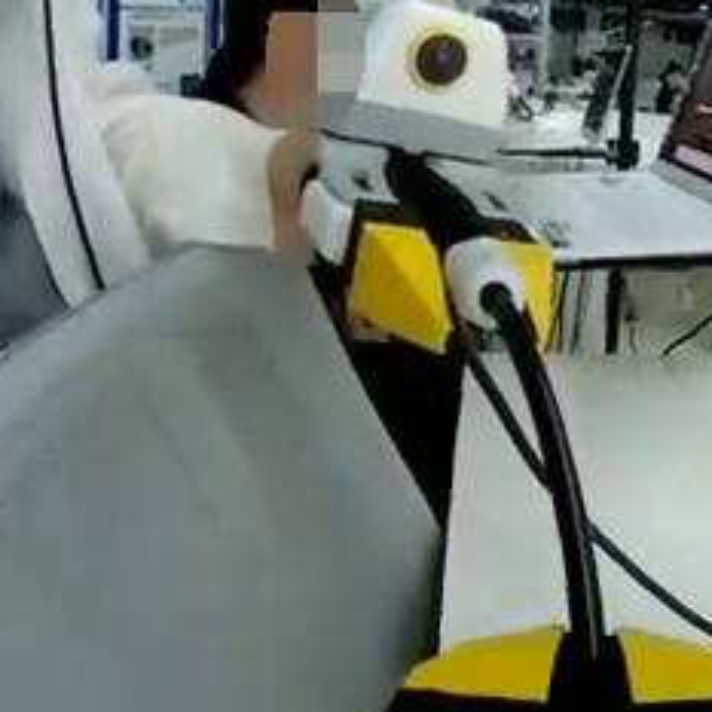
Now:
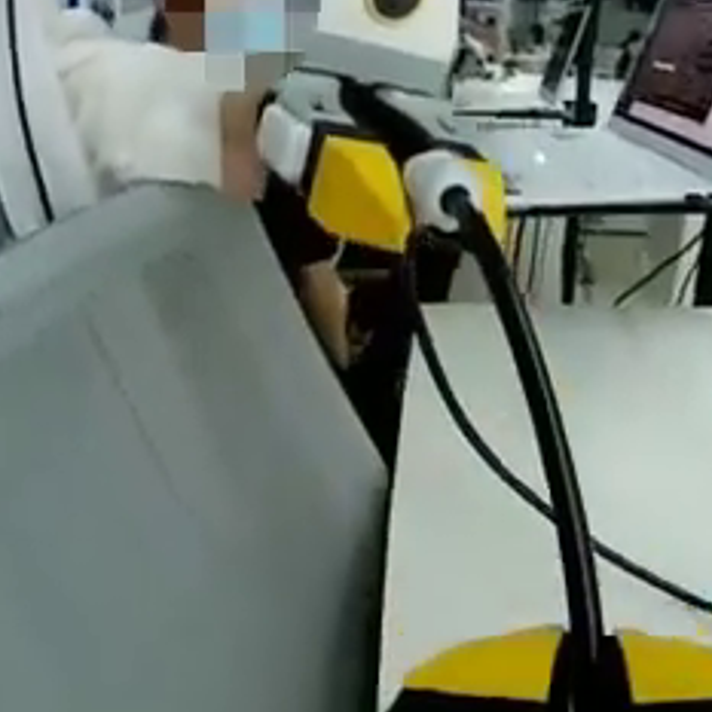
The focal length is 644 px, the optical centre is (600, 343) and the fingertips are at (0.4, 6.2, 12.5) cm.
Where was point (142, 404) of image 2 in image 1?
[199, 472]
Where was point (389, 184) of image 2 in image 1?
[429, 278]
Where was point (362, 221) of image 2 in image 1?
[403, 316]
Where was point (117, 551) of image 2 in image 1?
[176, 616]
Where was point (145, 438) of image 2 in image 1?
[202, 505]
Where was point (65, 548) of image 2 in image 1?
[124, 614]
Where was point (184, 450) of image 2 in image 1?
[241, 516]
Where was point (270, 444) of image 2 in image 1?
[325, 506]
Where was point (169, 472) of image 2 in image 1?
[227, 537]
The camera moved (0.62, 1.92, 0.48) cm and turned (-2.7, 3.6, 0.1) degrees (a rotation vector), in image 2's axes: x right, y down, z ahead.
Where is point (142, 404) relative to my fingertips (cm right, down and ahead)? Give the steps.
In image 1: (199, 472)
Lens distortion: too large to triangulate
Estimated depth ≈ 23.3 cm
Right of the camera ≈ -20.4 cm
Down from the camera ≈ 2.7 cm
From the fingertips = (right, down, depth) - fingertips = (-20.4, 2.7, 23.3) - (0.4, 6.2, 12.5) = (-20.8, -3.5, 10.8) cm
Between the fingers? no
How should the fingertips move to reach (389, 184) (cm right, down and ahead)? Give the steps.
In image 1: (429, 278)
Lens distortion: too large to triangulate
Estimated depth ≈ 17.7 cm
Right of the camera ≈ -6.2 cm
Down from the camera ≈ -4.6 cm
From the fingertips = (right, down, depth) - fingertips = (-6.2, -4.6, 17.7) - (0.4, 6.2, 12.5) = (-6.6, -10.8, 5.2) cm
Between the fingers? no
